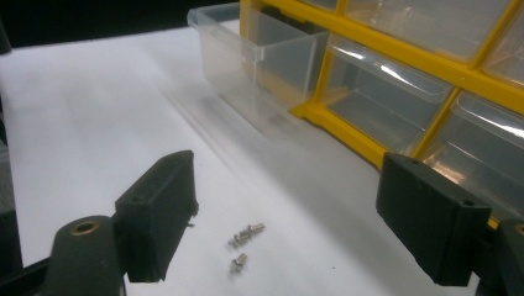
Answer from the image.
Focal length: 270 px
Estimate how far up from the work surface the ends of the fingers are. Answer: I'd estimate 107 mm.
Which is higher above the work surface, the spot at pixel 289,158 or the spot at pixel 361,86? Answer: The spot at pixel 361,86 is higher.
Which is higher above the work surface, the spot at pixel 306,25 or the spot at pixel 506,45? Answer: It's the spot at pixel 506,45.
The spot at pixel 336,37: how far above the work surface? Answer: It's 102 mm up.
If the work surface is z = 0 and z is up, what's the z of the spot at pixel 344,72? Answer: Its height is 66 mm.
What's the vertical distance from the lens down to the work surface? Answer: It's 188 mm up.
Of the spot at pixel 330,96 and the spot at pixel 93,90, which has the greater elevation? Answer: It's the spot at pixel 330,96.
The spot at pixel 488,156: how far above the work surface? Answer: Its height is 67 mm.
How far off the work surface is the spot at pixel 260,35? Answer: Its height is 74 mm.
